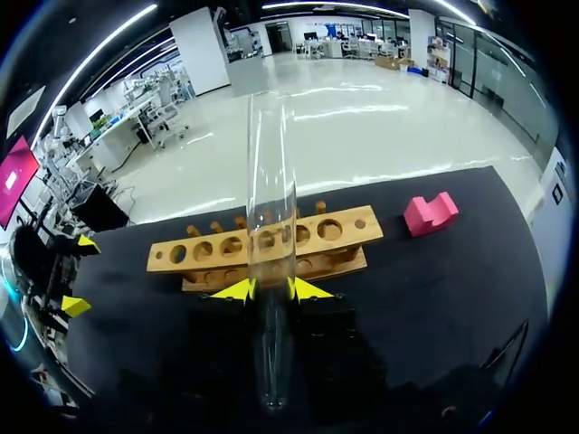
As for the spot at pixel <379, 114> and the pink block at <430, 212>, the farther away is the spot at pixel <379, 114>.
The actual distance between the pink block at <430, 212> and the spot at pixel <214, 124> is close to 2.82 metres.
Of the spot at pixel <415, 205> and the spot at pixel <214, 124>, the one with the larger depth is the spot at pixel <214, 124>.
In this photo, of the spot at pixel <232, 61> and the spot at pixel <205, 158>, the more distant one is the spot at pixel <232, 61>.
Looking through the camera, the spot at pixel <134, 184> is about 1.93 metres away.
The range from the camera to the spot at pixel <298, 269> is 0.22 metres.
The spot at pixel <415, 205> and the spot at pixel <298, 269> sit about 0.18 metres from each other.
